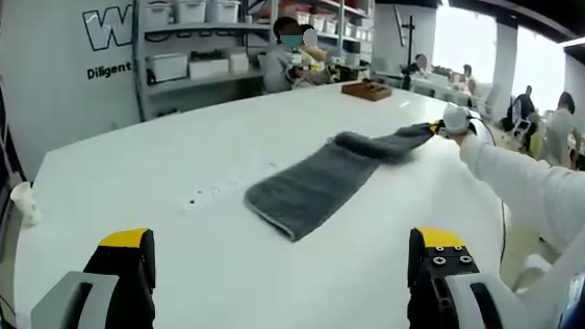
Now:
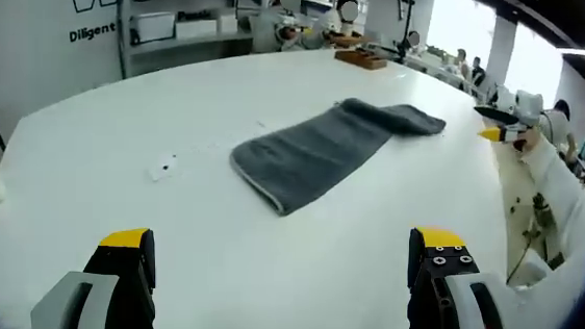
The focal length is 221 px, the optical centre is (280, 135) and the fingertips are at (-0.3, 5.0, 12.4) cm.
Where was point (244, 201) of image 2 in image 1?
[258, 232]
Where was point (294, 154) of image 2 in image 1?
[298, 190]
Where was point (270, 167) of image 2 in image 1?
[279, 203]
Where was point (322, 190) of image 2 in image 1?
[324, 217]
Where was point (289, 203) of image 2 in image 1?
[299, 231]
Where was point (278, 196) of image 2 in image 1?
[289, 225]
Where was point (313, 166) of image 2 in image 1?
[316, 198]
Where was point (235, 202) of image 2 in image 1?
[251, 233]
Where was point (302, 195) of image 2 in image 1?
[310, 223]
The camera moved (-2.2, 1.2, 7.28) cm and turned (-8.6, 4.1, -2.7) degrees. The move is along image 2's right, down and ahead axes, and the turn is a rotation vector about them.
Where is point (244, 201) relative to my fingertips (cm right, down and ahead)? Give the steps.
In image 1: (258, 232)
Lens distortion: too large to triangulate
Depth ≈ 29.6 cm
Right of the camera ≈ -5.0 cm
Down from the camera ≈ 9.2 cm
Offset = (right, down, depth) − fingertips = (-5.0, 9.2, 29.6) − (-0.3, 5.0, 12.4) = (-4.7, 4.2, 17.2) cm
Would the fingertips close on that exact spot? no
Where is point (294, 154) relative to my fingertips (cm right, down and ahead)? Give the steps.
In image 1: (298, 190)
Lens distortion: too large to triangulate
Depth ≈ 38.7 cm
Right of the camera = (x − centre x) × depth ÷ focal length = (294 − 280) × 38.7 ÷ 221 = 2.5 cm
Down from the camera = (y − centre y) × depth ÷ focal length = (154 − 135) × 38.7 ÷ 221 = 3.3 cm
Offset = (right, down, depth) − fingertips = (2.5, 3.3, 38.7) − (-0.3, 5.0, 12.4) = (2.8, -1.7, 26.3) cm
Would the fingertips close on that exact spot? no
